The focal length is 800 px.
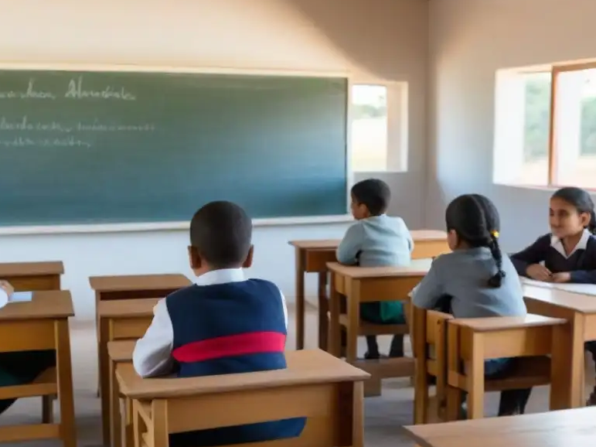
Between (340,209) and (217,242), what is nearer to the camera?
(217,242)

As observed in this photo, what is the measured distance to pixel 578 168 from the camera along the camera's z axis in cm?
550

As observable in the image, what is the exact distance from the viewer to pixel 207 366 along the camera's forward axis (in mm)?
2062

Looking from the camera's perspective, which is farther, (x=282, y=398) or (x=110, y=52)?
(x=110, y=52)

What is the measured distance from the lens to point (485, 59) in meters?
6.12

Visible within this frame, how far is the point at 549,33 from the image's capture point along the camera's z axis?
5.40 metres

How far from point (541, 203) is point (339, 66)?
6.75 feet

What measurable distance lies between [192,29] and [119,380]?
4.50 m

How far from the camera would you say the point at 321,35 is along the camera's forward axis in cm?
653

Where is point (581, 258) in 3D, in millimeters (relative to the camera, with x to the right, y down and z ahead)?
(1319, 164, 3749)

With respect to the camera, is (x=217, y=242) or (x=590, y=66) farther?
(x=590, y=66)

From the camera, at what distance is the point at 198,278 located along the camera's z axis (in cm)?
217

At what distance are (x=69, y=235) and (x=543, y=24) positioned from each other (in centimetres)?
370

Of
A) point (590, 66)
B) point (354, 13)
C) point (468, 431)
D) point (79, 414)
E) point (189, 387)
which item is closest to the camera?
point (468, 431)

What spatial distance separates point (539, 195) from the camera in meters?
5.59

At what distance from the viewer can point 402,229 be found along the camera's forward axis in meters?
4.29

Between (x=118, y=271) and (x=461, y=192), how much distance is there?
112 inches

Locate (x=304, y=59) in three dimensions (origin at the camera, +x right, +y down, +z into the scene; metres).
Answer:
(0.06, -1.33, 6.50)

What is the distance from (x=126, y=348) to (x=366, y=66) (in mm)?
4662

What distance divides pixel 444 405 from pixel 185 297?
159 cm

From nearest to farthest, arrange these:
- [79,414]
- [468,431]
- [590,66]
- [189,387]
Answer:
[468,431] → [189,387] → [79,414] → [590,66]

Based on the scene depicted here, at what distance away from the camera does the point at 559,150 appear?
5711mm

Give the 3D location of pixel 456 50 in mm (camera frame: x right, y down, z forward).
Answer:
(1279, -1396, 6508)
